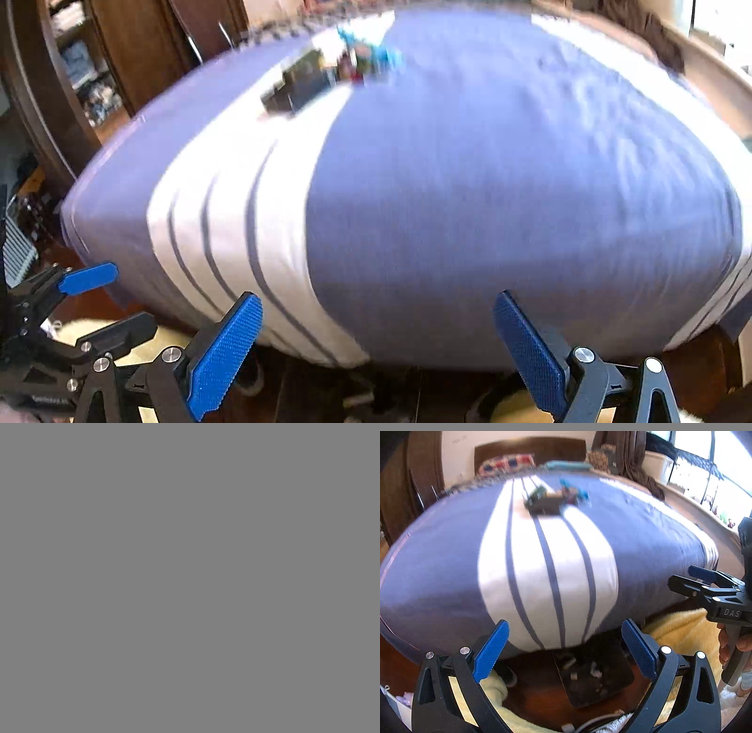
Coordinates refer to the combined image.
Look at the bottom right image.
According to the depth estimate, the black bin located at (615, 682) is 17.7 inches from the camera.
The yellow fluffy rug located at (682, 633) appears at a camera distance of 11.4 inches.
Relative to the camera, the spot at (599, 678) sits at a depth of 18.2 inches.
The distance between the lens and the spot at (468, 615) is 6.5 inches.
